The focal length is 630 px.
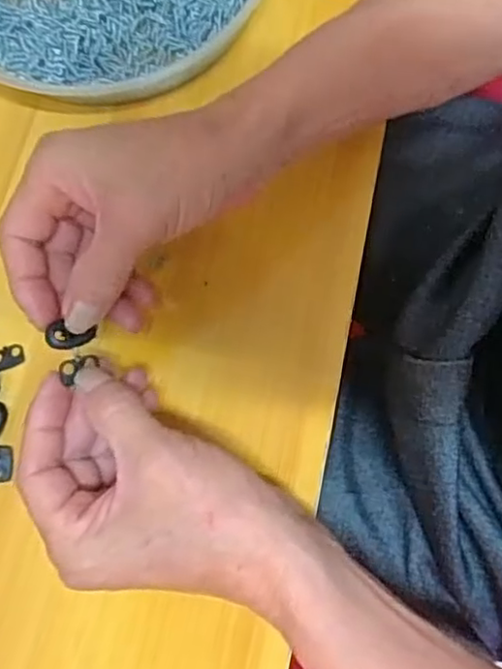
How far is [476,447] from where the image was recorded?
14.46 inches

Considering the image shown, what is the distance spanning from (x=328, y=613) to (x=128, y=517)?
90 millimetres

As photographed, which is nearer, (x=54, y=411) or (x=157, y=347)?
(x=54, y=411)

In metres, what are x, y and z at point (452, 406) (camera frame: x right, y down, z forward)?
(0.108, 0.038, 0.335)

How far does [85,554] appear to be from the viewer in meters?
0.273

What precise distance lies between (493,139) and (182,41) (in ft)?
0.720

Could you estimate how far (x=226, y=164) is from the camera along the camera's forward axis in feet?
0.936

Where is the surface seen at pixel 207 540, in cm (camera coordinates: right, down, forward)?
(-1.6, 8.2, 26.9)

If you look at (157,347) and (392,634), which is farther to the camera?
(157,347)

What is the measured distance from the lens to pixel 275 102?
0.289m

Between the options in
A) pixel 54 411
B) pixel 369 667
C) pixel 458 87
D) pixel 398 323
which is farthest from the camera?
pixel 398 323

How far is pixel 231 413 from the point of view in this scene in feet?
1.159

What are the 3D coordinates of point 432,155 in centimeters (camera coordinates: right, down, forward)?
(12.6, -12.4, 41.7)

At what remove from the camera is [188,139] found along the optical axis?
28.3 centimetres

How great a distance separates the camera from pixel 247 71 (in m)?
0.395

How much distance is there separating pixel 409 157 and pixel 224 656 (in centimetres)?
31.7

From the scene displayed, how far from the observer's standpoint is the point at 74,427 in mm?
312

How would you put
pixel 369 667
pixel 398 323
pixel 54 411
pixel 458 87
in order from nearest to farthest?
pixel 369 667
pixel 54 411
pixel 458 87
pixel 398 323

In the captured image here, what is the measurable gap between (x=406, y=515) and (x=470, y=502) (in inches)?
1.89

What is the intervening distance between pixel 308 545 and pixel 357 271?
0.514ft

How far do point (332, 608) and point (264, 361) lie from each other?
0.134 meters

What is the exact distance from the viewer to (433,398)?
0.338m

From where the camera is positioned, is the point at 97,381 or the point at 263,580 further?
the point at 97,381
